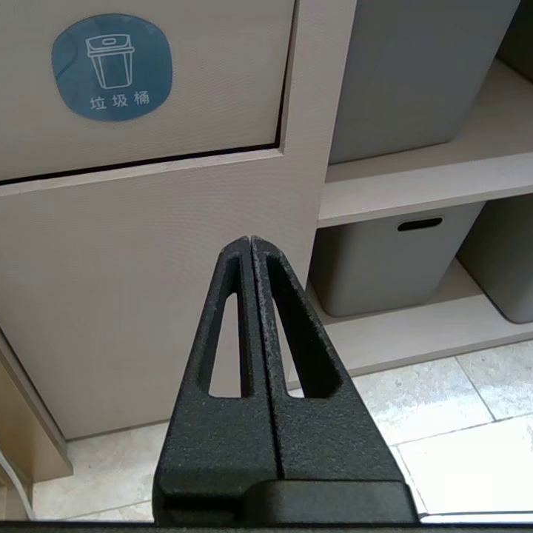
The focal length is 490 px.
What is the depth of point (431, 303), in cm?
101.4
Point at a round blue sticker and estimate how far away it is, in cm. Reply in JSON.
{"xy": [110, 56], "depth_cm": 40.6}
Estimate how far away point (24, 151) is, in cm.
45.3
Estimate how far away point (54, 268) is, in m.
0.545
